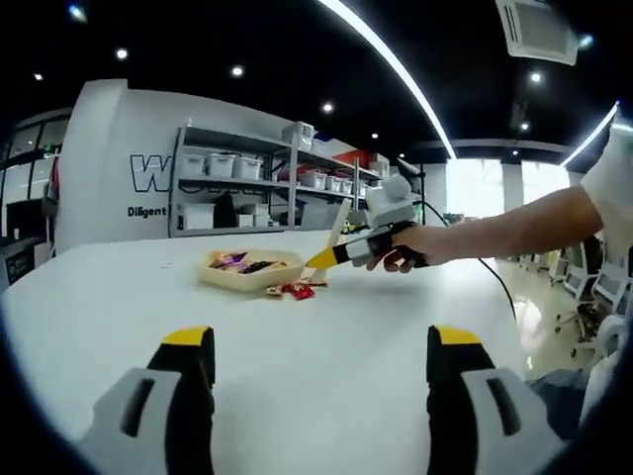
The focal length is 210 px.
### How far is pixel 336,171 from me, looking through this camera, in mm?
3857 millimetres.

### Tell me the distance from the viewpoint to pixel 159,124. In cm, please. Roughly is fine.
172 centimetres.

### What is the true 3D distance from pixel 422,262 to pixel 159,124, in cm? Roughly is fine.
296 centimetres.

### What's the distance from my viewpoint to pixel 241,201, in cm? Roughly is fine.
276 centimetres.

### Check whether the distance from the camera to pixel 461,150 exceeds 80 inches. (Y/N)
Y.

